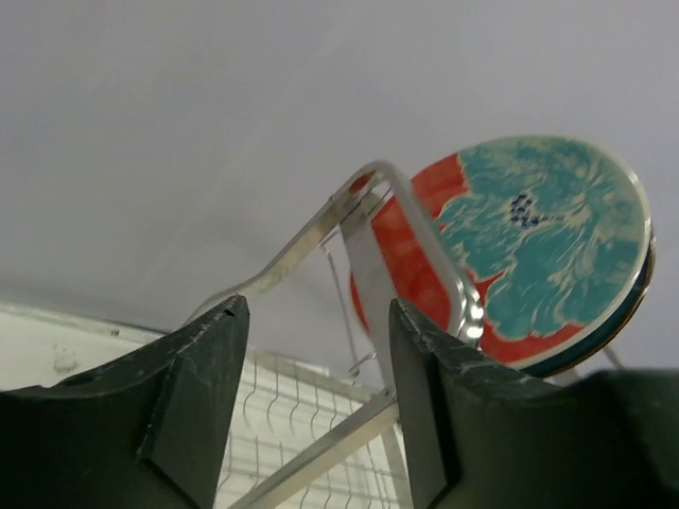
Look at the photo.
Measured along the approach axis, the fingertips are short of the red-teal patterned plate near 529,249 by 10.7 cm.
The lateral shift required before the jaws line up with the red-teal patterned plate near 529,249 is 14.3 cm to the right.
